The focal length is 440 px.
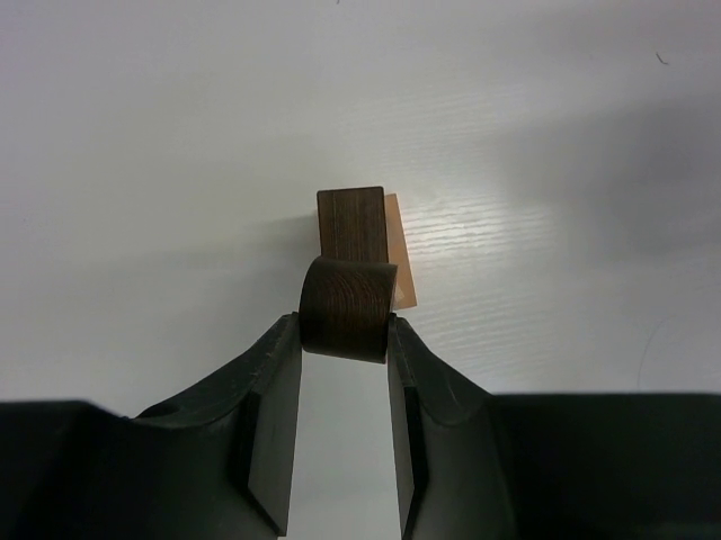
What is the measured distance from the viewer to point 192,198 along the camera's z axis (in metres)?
0.29

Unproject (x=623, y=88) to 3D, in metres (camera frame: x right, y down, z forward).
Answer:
(0.175, -0.123, 0.295)

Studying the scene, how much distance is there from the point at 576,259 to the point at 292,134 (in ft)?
0.69

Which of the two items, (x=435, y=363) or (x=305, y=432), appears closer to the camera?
(x=435, y=363)

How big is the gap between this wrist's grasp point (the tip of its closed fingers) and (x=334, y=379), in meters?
0.16

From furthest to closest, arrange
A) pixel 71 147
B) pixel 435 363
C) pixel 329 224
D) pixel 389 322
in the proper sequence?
pixel 71 147 → pixel 329 224 → pixel 389 322 → pixel 435 363

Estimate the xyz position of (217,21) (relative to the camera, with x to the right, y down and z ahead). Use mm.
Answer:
(-97, -165, 290)

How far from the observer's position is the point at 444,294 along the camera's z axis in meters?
0.30

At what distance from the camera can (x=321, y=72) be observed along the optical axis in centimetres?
29.2

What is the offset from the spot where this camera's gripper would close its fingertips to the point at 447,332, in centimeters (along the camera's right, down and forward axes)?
(6.3, 2.4, 15.1)

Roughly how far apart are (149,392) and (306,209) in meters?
0.17

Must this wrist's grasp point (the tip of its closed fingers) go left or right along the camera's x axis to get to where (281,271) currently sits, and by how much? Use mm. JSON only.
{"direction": "left", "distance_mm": 49}

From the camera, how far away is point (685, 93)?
0.969ft

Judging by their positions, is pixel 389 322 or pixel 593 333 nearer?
pixel 389 322

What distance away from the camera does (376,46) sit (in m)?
0.29

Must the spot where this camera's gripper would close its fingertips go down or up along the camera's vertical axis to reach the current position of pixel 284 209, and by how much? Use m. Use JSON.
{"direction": "up", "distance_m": 0.059}

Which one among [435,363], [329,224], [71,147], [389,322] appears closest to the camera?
[435,363]

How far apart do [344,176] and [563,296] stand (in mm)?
170

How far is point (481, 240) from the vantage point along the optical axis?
298 mm

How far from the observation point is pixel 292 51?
29.1 cm

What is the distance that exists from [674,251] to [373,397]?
229mm

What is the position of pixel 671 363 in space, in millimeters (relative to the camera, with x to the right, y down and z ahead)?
(213, 65, 303)

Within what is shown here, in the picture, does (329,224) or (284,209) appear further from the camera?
(284,209)

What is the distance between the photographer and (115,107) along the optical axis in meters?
0.29

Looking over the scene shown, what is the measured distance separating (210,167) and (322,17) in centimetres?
12.4

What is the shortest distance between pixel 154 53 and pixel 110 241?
129 mm

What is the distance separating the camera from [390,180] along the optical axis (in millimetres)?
295
